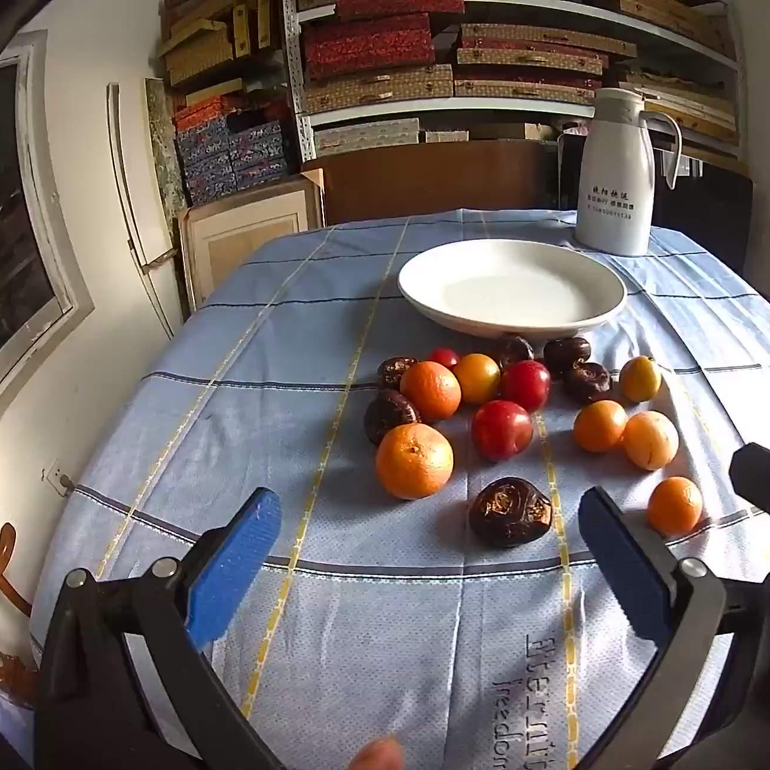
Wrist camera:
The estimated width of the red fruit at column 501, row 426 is 4.0 cm.
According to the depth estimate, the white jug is 45.9 cm from the camera.
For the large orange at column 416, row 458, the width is 4.5 cm.
